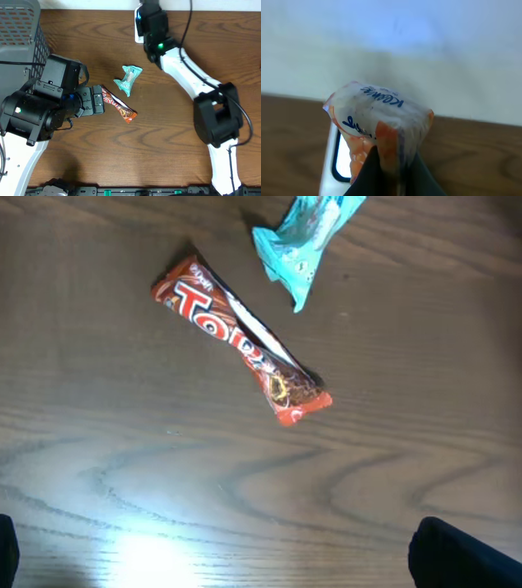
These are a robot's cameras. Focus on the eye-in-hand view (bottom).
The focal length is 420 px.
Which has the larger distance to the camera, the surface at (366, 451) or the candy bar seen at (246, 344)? The surface at (366, 451)
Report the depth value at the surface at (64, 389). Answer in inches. 13.0 in
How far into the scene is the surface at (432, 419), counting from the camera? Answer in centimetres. 42.9 cm
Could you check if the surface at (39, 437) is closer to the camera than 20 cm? Nope
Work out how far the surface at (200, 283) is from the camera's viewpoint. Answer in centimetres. 32.0 cm
